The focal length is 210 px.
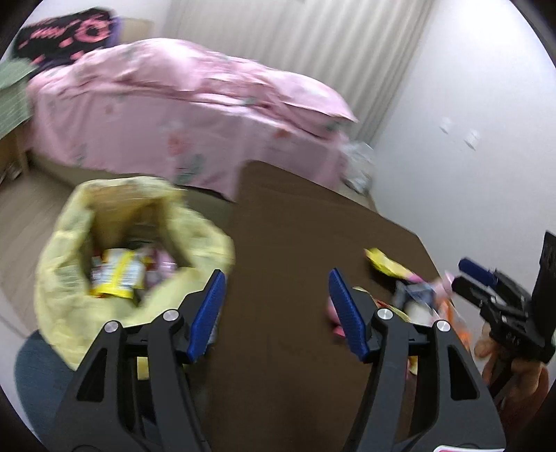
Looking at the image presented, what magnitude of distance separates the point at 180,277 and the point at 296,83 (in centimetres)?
52.1

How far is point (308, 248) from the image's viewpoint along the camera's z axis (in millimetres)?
296

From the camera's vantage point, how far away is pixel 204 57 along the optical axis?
1.631 ft

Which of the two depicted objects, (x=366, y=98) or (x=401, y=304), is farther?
(x=366, y=98)

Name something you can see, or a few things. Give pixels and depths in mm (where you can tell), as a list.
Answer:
- brown table (299, 243): 295 mm
- yellow wrapper (115, 275): 196 mm
- yellow trash bag (70, 278)
- pink duvet (181, 111): 484 mm

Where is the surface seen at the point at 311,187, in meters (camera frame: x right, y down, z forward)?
(0.077, -0.074, 0.451)

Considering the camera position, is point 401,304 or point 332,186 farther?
point 332,186

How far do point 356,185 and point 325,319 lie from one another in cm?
180.0

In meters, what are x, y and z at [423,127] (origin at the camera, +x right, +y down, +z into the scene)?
(1.107, -0.705, 1.190)

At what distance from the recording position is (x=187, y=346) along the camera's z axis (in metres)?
0.06

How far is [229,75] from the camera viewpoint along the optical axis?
0.53 metres

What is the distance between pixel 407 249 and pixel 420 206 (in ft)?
2.88

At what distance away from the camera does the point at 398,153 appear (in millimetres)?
1493

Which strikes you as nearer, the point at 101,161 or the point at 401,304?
the point at 401,304

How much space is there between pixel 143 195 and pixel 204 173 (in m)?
0.36

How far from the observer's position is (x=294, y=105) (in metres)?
0.47

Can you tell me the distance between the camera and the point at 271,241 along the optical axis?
0.28 metres

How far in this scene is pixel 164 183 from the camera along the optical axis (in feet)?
0.90
